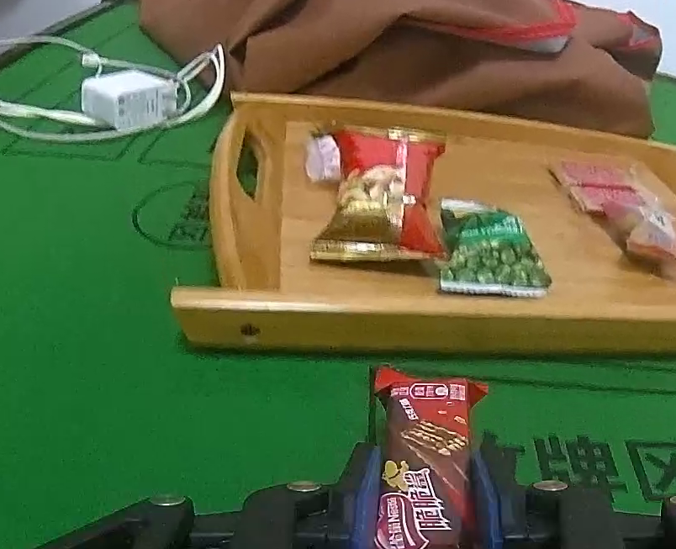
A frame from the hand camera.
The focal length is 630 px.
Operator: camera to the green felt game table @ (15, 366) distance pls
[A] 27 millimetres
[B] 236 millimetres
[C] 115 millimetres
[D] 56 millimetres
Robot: B
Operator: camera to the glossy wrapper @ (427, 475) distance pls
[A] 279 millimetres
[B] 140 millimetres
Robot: B
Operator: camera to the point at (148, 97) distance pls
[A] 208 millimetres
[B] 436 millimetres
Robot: B
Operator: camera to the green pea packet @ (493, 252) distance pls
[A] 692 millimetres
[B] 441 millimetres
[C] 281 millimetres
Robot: C
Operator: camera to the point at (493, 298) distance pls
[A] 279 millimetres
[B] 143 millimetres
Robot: A
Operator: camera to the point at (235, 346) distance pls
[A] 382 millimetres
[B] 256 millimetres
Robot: B
